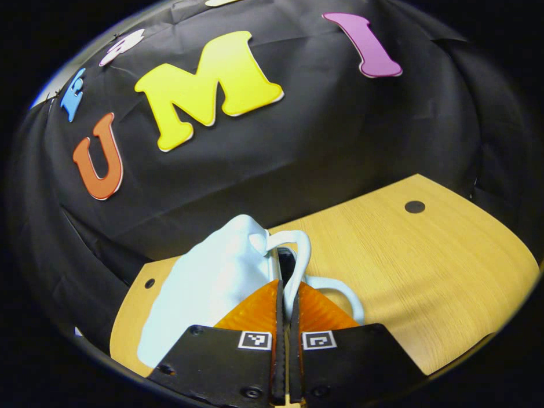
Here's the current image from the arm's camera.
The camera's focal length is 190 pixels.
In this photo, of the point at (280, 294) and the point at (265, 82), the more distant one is the point at (265, 82).
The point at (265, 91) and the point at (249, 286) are 16.1 inches apart.
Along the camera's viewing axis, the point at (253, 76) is 12.5 inches out.
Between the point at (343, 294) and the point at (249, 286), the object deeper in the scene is the point at (343, 294).
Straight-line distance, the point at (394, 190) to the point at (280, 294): 19.0 inches.
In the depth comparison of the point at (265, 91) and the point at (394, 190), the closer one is the point at (265, 91).
